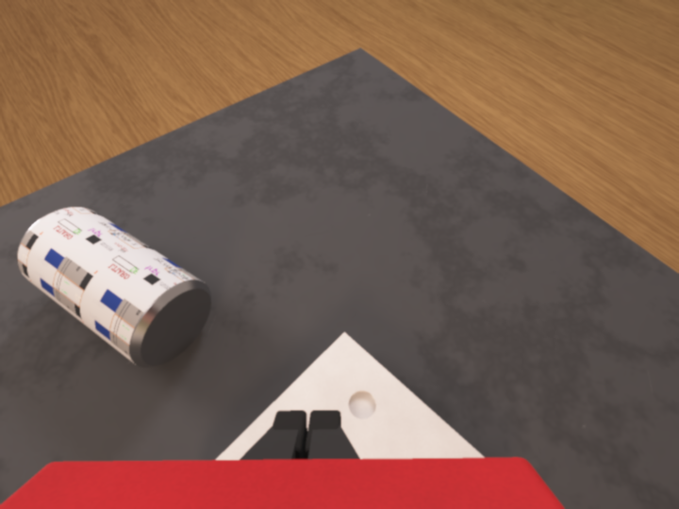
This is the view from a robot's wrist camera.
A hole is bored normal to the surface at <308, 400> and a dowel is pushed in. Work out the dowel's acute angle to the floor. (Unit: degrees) About 90 deg.
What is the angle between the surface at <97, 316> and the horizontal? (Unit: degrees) About 50 deg.
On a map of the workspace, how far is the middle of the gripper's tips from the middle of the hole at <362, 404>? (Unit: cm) About 4 centimeters.
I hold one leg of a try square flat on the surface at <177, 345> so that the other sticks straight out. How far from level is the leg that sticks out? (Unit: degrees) About 0 deg.
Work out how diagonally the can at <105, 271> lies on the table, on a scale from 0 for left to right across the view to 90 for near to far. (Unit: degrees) About 33 deg.
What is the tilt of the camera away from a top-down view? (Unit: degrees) About 33 deg.
